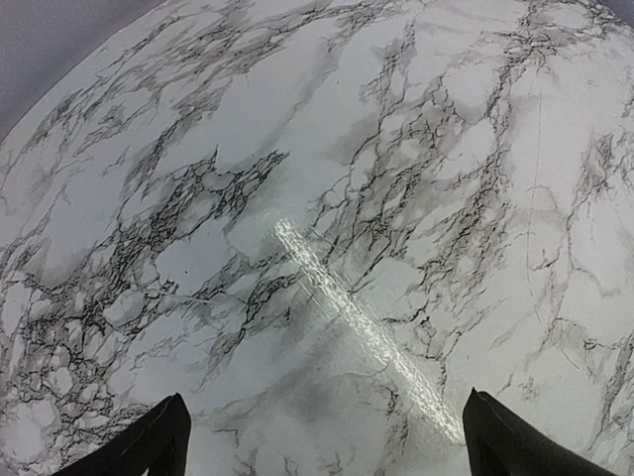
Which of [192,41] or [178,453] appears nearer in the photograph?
[178,453]

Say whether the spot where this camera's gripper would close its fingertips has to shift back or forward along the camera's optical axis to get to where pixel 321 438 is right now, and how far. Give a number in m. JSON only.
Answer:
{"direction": "forward", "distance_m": 0.087}

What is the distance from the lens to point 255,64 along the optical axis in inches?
10.49

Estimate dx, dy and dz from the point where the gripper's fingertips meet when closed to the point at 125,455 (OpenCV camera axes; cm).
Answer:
(-4.7, -0.4, -3.5)

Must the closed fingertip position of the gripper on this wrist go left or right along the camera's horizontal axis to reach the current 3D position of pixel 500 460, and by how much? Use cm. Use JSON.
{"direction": "right", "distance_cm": 5.0}

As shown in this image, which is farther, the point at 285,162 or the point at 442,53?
the point at 442,53

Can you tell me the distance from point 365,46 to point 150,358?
30.9 cm

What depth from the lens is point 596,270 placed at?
194 millimetres

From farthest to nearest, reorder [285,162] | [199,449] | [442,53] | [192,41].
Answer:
[192,41]
[442,53]
[285,162]
[199,449]

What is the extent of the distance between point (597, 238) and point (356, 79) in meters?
0.235

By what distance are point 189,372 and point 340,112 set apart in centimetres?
21.6

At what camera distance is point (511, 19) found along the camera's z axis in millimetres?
275

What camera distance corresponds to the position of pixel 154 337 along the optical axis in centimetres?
20.4

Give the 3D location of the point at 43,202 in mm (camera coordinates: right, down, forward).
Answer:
(-274, -41, 246)

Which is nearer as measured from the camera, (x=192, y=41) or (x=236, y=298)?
(x=236, y=298)

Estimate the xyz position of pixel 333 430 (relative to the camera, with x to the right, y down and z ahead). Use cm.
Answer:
(0.6, 11.2, 18.1)

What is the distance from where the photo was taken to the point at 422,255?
0.208 m

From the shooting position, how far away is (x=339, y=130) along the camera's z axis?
0.239 metres

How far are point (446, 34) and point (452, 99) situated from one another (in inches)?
3.60

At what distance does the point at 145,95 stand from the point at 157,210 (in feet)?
0.432

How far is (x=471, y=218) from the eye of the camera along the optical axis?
0.698 ft

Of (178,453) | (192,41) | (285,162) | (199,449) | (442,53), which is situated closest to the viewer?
(178,453)

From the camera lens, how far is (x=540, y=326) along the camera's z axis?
0.188m

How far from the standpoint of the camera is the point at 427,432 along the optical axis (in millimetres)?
176

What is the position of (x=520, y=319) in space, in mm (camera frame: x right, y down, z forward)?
(130, 49, 191)

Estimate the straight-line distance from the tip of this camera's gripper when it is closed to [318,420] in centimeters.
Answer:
10.5

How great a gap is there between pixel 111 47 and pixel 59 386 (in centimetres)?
37.6
